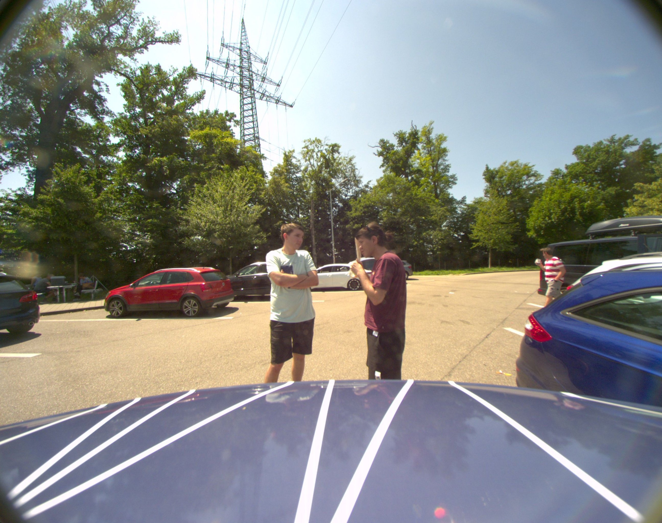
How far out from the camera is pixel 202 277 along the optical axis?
7.16 meters

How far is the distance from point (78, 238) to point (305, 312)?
15815 mm

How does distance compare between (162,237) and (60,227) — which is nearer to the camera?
(60,227)

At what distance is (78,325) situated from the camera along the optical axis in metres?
6.93

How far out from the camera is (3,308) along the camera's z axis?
5.06 meters

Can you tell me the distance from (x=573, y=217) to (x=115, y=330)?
116 feet

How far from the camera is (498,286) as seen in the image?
1300cm

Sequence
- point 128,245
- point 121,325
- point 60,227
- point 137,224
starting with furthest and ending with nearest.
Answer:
point 137,224, point 128,245, point 60,227, point 121,325

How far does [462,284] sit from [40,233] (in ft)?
72.5

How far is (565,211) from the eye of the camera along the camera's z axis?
2387 centimetres

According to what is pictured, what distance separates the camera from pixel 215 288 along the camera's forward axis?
7.23m

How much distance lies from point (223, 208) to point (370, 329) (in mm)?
17169

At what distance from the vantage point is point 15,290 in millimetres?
5412

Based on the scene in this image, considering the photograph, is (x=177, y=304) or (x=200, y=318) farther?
(x=200, y=318)

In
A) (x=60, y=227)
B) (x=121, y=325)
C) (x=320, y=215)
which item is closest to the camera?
(x=121, y=325)

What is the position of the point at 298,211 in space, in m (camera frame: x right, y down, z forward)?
(-4.27, -6.73, 29.58)

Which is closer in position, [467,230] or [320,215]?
[320,215]

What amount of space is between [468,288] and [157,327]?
13.5 metres

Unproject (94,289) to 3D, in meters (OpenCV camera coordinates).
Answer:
(-10.80, 1.15, 10.58)

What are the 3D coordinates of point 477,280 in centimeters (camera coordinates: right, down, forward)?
(1047, 115, 1671)

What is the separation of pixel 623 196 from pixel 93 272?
265 feet

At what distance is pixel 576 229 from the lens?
2359cm

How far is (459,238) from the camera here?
36.8 meters
